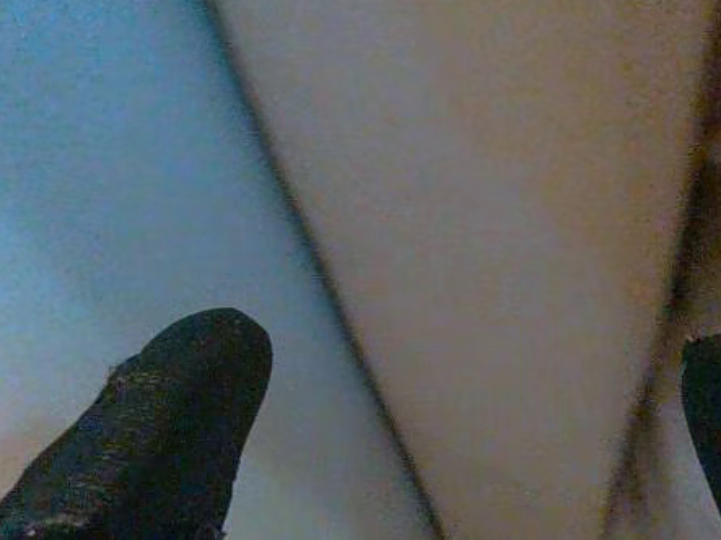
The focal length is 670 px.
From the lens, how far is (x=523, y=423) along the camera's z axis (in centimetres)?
31.1

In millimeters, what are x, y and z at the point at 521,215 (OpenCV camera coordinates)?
(50, -17, 203)

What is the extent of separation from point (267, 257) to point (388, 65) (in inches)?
4.27

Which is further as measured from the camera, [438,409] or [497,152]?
[438,409]

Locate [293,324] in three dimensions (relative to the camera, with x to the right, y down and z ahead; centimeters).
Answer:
(-2.8, 2.4, 29.0)

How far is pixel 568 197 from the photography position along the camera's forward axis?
193 mm

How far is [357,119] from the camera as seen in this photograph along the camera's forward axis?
20.1cm

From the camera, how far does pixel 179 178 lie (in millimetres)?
217

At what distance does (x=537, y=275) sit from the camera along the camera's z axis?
223mm

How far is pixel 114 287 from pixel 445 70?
0.374 feet

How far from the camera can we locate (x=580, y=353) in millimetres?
248

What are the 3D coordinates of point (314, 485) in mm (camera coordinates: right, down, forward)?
(-23, 110, 336)

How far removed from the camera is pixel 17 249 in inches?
6.93

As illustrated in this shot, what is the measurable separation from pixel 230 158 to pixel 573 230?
11.8cm

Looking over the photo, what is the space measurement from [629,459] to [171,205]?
243 millimetres

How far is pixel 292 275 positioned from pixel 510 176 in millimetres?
118

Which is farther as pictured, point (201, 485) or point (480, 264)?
point (480, 264)

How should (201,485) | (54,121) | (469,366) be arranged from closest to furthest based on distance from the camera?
(201,485)
(54,121)
(469,366)

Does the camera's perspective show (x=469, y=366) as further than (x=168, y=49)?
Yes

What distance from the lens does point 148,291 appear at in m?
0.215

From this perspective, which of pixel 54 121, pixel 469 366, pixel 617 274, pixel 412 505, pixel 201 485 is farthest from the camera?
pixel 412 505

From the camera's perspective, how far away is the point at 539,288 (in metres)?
0.228
